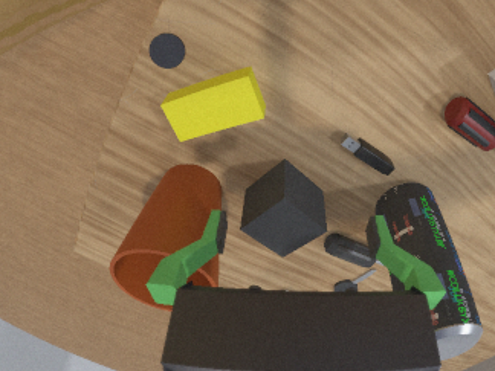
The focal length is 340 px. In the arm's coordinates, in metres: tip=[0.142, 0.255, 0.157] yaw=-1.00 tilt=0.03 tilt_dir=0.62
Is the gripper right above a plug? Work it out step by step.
Plug: at (368, 154)
Where the gripper would land: (295, 126)
Gap right in the image: about 0.053 m
Gap up in the image: about -0.012 m
Image right, in the arm's axes = (cos(yaw), sin(yaw)) = (cos(-1.00), sin(-1.00)) = (0.540, -0.841)
Image up, in the arm's axes = (-sin(yaw), cos(yaw)) = (0.841, 0.540)
Move = gap right * image right + gap up * image up = 0.053 * (0.540, -0.841) + (-0.012) * (0.841, 0.540) = (0.019, -0.051) m
New position = tip + move = (0.142, 0.255) + (0.019, -0.051) = (0.161, 0.204) m
Distance to move = sqrt(0.019^2 + (-0.051)^2) = 0.054 m
Lined up (within 0.02 m)? 0.054 >= 0.02, so no
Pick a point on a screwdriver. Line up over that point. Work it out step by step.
Screwdriver: at (474, 125)
Where the gripper would land: (295, 126)
Gap right in the image: about 0.120 m
Gap up in the image: about 0.025 m
Image right, in the arm's axes = (cos(yaw), sin(yaw)) = (cos(-1.00), sin(-1.00)) = (0.540, -0.841)
Image up, in the arm's axes = (-sin(yaw), cos(yaw)) = (0.841, 0.540)
Move = gap right * image right + gap up * image up = 0.120 * (0.540, -0.841) + 0.025 * (0.841, 0.540) = (0.086, -0.087) m
New position = tip + move = (0.142, 0.255) + (0.086, -0.087) = (0.228, 0.168) m
Distance to move = sqrt(0.086^2 + (-0.087)^2) = 0.122 m
Already lined up (within 0.02 m)? 0.122 >= 0.02, so no
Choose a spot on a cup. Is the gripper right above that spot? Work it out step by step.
Cup: at (168, 231)
Where the gripper would land: (295, 126)
Gap right in the image: about -0.074 m
Gap up in the image: about -0.027 m
Image right, in the arm's axes = (cos(yaw), sin(yaw)) = (cos(-1.00), sin(-1.00)) = (0.540, -0.841)
Image up, in the arm's axes = (-sin(yaw), cos(yaw)) = (0.841, 0.540)
Move = gap right * image right + gap up * image up = -0.074 * (0.540, -0.841) + (-0.027) * (0.841, 0.540) = (-0.063, 0.048) m
New position = tip + move = (0.142, 0.255) + (-0.063, 0.048) = (0.079, 0.303) m
Distance to move = sqrt((-0.063)^2 + 0.048^2) = 0.079 m
Lined up (within 0.02 m)? 0.079 >= 0.02, so no
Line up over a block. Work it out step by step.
Block: at (283, 209)
Where the gripper would land: (295, 126)
Gap right in the image: about -0.007 m
Gap up in the image: about -0.038 m
Image right, in the arm's axes = (cos(yaw), sin(yaw)) = (cos(-1.00), sin(-1.00)) = (0.540, -0.841)
Image up, in the arm's axes = (-sin(yaw), cos(yaw)) = (0.841, 0.540)
Move = gap right * image right + gap up * image up = -0.007 * (0.540, -0.841) + (-0.038) * (0.841, 0.540) = (-0.036, -0.015) m
New position = tip + move = (0.142, 0.255) + (-0.036, -0.015) = (0.106, 0.240) m
Distance to move = sqrt((-0.036)^2 + (-0.015)^2) = 0.039 m
Already lined up (within 0.02 m)? 0.039 >= 0.02, so no
